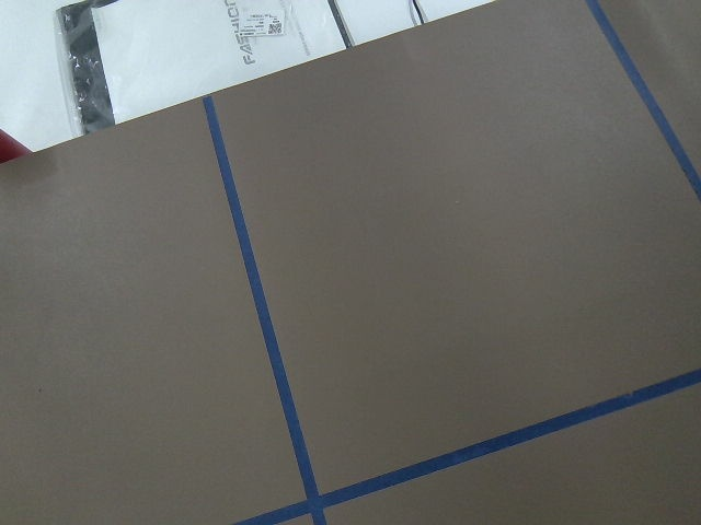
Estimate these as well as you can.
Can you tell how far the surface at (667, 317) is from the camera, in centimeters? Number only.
42.0
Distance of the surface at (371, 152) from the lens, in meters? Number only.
0.486
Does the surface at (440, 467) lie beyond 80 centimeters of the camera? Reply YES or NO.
NO
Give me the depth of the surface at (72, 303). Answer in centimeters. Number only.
47.0
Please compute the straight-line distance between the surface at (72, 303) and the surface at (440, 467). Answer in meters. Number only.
0.357
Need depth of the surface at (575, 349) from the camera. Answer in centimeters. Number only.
41.9
